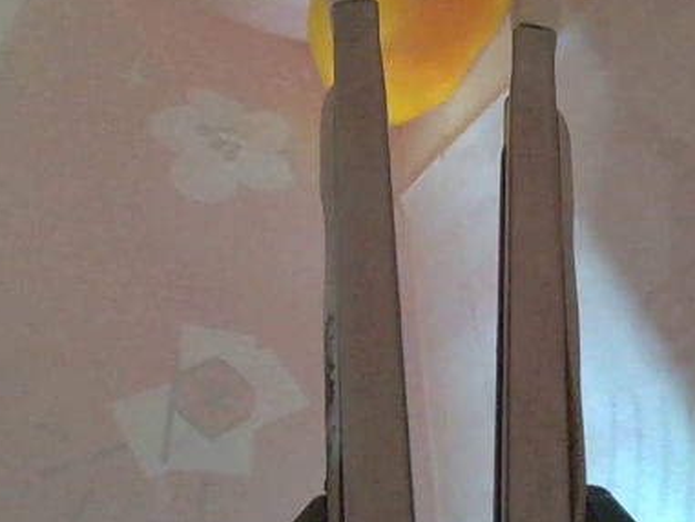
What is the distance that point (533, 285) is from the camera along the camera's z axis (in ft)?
0.28

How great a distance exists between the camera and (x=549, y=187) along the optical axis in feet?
0.30

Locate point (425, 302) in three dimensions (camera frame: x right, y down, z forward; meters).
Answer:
(0.026, 0.014, 0.235)

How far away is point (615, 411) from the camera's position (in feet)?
0.61

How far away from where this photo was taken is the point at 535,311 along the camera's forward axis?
0.08 meters

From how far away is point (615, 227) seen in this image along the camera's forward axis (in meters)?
0.19

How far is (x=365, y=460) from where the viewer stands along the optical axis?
0.254ft

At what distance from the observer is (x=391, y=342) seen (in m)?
0.08

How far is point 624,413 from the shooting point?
0.18m

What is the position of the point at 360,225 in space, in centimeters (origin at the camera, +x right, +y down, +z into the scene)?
(0.2, -0.4, 8.9)

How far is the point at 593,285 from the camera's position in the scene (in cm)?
19.2
